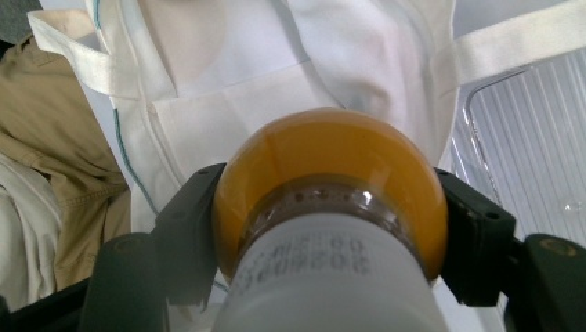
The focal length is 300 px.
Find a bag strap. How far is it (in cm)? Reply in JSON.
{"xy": [543, 33], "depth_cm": 14.2}
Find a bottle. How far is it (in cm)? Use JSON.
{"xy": [331, 210], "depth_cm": 6.7}
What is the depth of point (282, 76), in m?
0.247
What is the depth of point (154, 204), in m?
0.190
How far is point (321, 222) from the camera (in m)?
0.063
